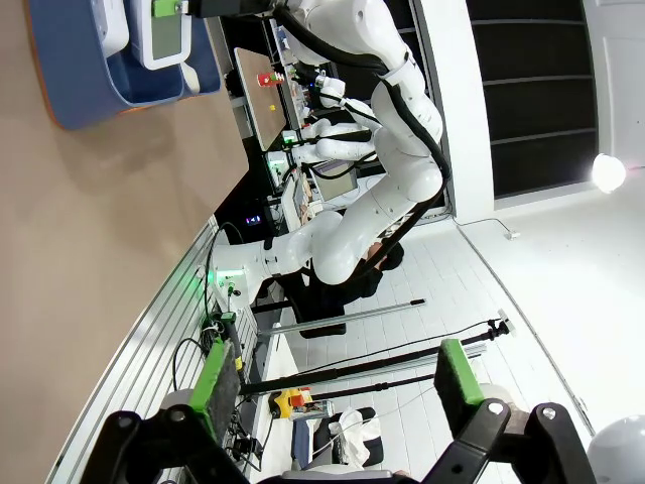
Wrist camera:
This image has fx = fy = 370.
**Question:** For point x=500, y=298 and point x=603, y=314, how much farther from the camera is the first?
(A) 2.0 feet
(B) 1.0 feet
**Answer:** A

**Question:** For point x=474, y=47 and point x=37, y=402, how much farther from the camera is the first?
(A) 3.0 feet
(B) 5.6 feet
(C) 1.6 feet
(D) 10.7 feet
**Answer:** D

**Question:** For point x=510, y=155 and point x=360, y=437, how much farther from the camera is the first?
(A) 10.9 feet
(B) 6.6 feet
**Answer:** B

**Question:** Based on this photo, what's the distance between point x=37, y=402 and point x=500, y=298?
(A) 23.2 feet
(B) 7.5 feet
(C) 15.9 feet
(D) 10.9 feet
**Answer:** D

**Question:** Depth of point x=621, y=134 from the viewer?
(A) 11.3 feet
(B) 7.1 feet
(C) 28.7 feet
(D) 18.0 feet
**Answer:** A

